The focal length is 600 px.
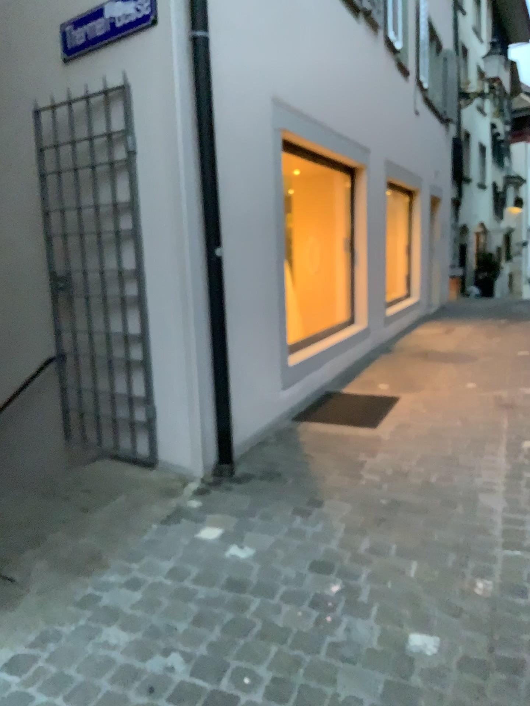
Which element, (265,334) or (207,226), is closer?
(207,226)

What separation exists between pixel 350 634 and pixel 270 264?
8.39ft

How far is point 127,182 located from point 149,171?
0.22m

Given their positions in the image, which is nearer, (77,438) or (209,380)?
(209,380)

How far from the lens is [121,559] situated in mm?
2430

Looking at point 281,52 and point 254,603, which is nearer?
point 254,603

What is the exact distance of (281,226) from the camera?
4.16m

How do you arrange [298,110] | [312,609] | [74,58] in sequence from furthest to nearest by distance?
[298,110]
[74,58]
[312,609]

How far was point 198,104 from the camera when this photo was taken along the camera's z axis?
10.0 feet

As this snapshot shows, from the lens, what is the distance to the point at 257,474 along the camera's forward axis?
3.31 meters

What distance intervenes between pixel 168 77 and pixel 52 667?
2608 millimetres

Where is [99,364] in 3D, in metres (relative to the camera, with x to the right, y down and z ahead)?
(-1.03, 0.12, 3.74)

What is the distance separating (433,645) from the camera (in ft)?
6.19

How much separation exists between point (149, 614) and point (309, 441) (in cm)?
192

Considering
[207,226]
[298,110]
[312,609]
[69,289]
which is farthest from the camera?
[298,110]

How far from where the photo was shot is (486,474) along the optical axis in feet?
10.5

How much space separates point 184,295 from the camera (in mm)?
3096

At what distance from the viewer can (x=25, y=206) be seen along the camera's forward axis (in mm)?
4137

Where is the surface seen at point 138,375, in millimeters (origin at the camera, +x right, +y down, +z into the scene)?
(-736, 175, 3484)

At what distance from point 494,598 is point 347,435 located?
181 centimetres

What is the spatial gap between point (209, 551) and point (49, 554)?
0.67 m

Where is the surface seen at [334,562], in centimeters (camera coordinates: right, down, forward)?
(28, 87, 238)

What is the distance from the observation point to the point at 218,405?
3.31 meters
